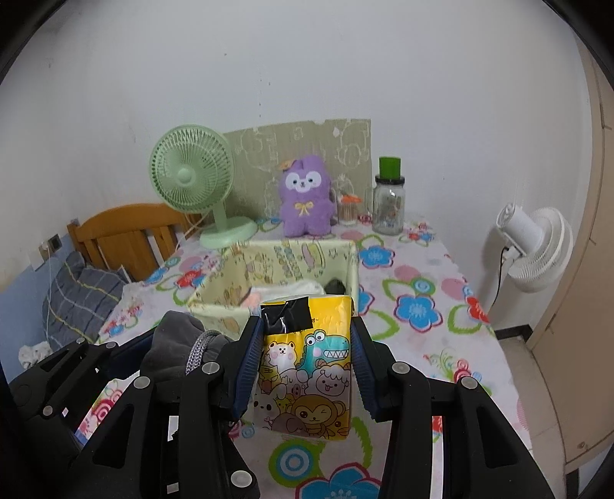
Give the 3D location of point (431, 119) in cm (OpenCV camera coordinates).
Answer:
(35.5, -40.5, 50.4)

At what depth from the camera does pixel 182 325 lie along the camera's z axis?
120mm

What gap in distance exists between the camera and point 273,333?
0.380 ft

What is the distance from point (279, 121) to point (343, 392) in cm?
66.0

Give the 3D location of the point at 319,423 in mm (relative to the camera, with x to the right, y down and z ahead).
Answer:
(7, 76, 93)

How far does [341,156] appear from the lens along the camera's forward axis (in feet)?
1.988

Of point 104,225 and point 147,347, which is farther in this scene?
point 104,225

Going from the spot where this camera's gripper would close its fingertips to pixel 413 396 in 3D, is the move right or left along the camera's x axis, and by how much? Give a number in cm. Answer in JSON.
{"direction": "right", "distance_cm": 3.4}

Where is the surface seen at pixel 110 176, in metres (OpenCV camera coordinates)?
(-0.800, -0.356, 0.678)

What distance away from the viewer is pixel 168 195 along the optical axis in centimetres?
47.5

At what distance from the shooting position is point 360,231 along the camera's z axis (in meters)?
0.586

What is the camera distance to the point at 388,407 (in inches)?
2.49

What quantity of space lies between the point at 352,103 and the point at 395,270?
0.454m

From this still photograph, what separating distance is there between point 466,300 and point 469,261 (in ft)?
1.660

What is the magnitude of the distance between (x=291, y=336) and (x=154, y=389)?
6.9 centimetres

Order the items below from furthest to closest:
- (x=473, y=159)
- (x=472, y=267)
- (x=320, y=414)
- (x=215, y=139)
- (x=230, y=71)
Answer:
(x=472, y=267) → (x=473, y=159) → (x=230, y=71) → (x=215, y=139) → (x=320, y=414)

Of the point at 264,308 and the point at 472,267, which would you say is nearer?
the point at 264,308

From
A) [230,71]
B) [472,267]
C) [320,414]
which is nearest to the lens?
[320,414]

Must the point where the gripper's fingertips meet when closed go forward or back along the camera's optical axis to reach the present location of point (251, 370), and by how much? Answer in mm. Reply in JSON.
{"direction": "back", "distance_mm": 39}

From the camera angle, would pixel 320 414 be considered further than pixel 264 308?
No

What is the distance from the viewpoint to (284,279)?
1.280 ft

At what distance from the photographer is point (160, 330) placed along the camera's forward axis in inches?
4.57

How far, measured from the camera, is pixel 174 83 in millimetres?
497

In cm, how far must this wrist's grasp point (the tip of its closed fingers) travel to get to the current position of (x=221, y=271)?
23.6

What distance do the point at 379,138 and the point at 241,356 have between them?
652 millimetres

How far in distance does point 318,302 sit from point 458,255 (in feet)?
2.641

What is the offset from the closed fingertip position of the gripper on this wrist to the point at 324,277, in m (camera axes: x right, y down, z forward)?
(0.029, -0.014, 0.245)
